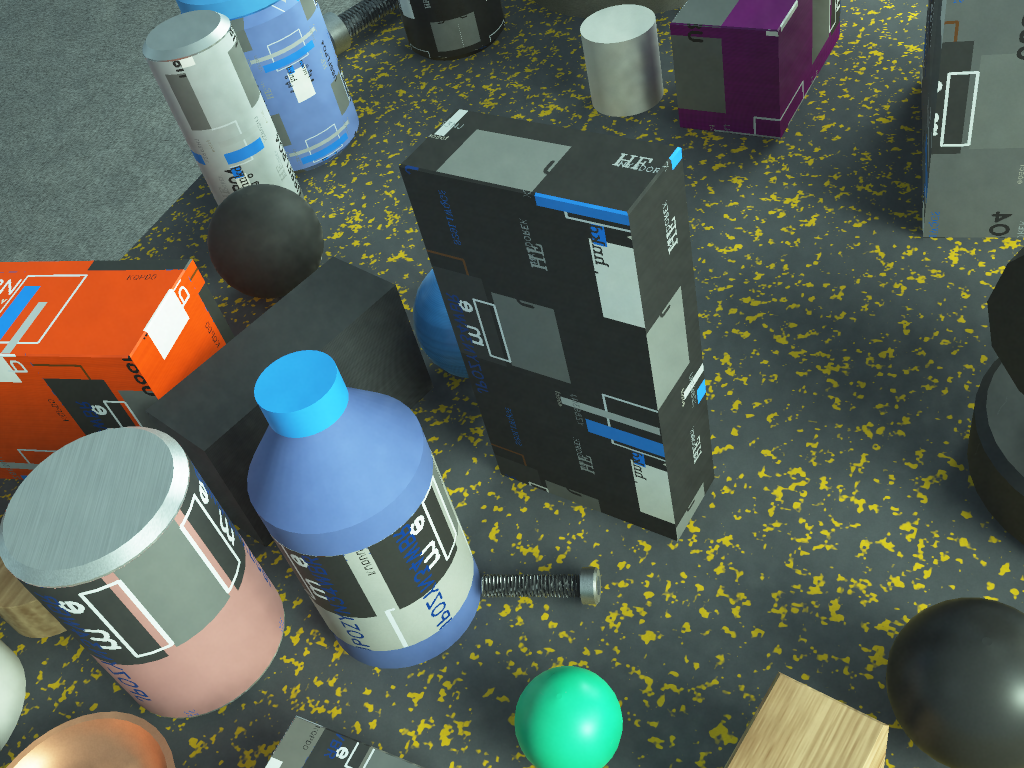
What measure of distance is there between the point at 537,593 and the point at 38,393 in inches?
10.12

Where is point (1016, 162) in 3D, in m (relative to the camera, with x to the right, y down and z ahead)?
(0.245, -0.108, 0.506)

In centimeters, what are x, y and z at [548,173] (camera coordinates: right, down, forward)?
(1.2, -7.1, 34.9)

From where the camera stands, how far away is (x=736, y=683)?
403 millimetres

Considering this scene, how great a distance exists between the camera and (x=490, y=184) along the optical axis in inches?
13.87

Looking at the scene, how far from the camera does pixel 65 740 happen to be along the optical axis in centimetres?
43.0

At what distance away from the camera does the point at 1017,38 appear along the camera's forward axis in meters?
0.462

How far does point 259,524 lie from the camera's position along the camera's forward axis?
48.8 centimetres

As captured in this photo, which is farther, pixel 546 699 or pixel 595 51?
pixel 595 51

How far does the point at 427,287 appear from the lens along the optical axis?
20.21 inches

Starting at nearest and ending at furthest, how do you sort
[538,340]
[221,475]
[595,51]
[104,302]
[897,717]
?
[897,717] < [538,340] < [221,475] < [104,302] < [595,51]

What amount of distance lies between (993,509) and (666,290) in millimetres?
173

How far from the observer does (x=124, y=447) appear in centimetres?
40.1

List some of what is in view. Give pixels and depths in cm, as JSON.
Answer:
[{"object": "can", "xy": [144, 570], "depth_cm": 37.3}, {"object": "box", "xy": [749, 61], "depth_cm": 60.8}]

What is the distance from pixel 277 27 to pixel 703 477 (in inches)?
15.62

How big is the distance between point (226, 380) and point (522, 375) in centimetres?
14.3

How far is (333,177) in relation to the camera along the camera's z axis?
0.709 meters
